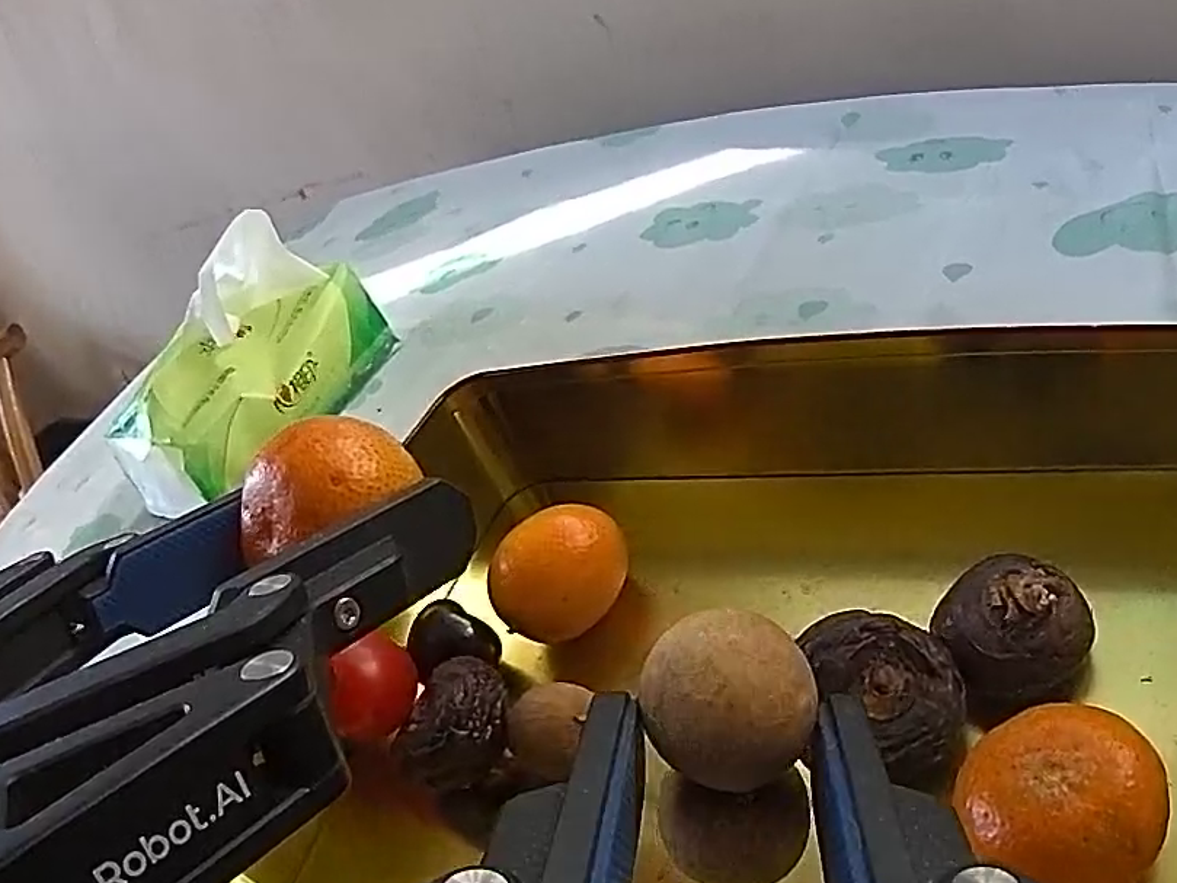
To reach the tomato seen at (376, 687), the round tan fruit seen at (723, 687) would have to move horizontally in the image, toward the left.
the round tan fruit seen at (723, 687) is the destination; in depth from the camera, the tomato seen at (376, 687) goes closer
